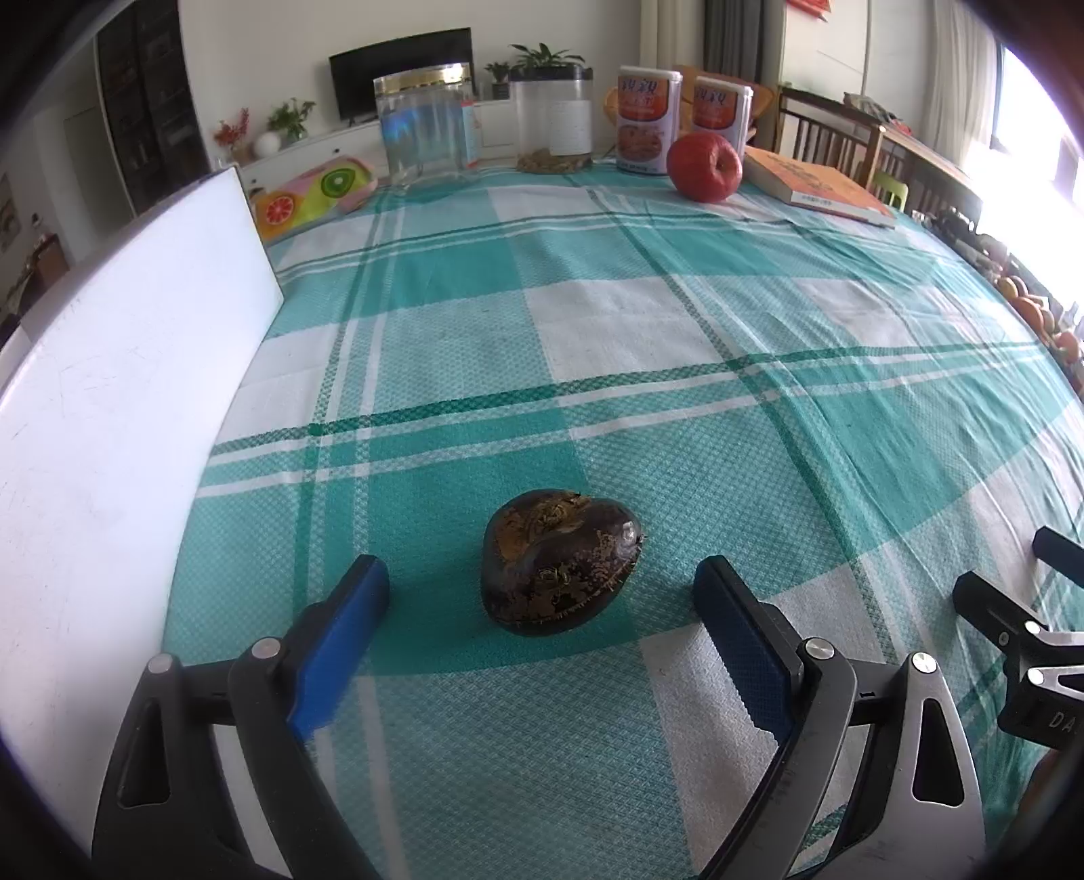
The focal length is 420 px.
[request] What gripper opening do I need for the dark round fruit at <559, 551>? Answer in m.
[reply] 0.04 m
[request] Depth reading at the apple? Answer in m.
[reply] 0.27 m
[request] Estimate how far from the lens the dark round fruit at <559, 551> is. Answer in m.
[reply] 0.09 m
